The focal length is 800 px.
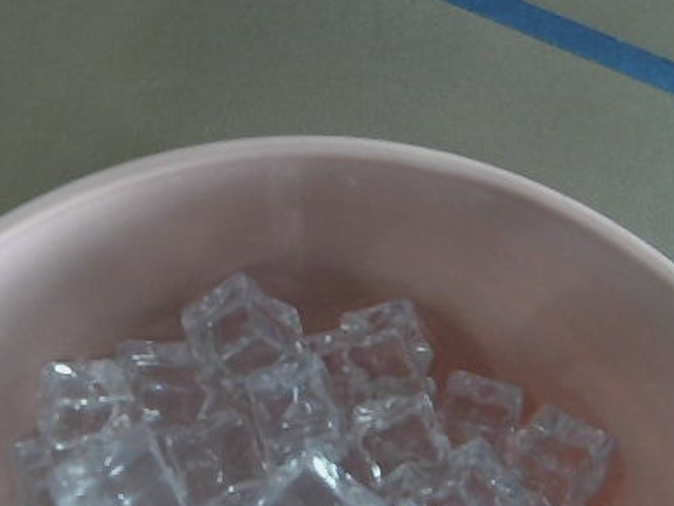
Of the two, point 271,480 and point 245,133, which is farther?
point 245,133

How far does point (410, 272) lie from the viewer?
0.183 m

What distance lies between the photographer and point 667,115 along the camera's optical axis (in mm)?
261

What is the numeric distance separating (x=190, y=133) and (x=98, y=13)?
0.154 ft

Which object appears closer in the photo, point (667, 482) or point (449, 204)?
point (449, 204)

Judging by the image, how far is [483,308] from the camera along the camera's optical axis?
18.6 centimetres

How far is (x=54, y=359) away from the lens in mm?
180

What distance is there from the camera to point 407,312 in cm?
19.5

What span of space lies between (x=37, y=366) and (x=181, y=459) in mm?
39

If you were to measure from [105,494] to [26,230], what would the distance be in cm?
7.0

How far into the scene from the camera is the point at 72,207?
13.7cm

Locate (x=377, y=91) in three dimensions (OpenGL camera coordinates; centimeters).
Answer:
(1.2, 5.0, -25.0)

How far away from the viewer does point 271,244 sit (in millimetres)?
175

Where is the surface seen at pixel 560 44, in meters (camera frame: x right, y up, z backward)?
(0.070, 0.065, -0.260)

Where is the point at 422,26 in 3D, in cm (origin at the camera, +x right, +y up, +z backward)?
(2.7, 7.0, -25.5)

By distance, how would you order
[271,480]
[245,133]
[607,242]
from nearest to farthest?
[607,242], [271,480], [245,133]

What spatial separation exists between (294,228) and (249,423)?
0.048 m

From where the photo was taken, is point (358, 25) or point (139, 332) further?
point (358, 25)

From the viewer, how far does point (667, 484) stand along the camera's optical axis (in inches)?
7.03

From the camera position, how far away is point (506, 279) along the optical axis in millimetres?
173

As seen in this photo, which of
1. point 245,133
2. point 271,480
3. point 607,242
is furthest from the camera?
point 245,133

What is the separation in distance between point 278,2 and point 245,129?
0.042 metres

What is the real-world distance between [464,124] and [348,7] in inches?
2.02
